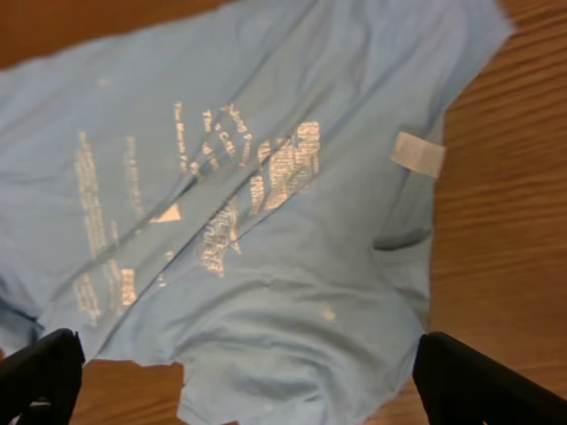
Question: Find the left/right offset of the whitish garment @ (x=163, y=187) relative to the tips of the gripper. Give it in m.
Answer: 0.093 m to the left

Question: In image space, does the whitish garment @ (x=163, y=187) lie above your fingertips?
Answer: yes

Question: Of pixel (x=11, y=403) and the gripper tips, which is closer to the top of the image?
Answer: the gripper tips

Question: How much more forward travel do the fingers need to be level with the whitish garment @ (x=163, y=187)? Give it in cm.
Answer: 31.2 cm

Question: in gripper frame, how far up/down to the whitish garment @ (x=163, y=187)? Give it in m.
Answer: 0.076 m down

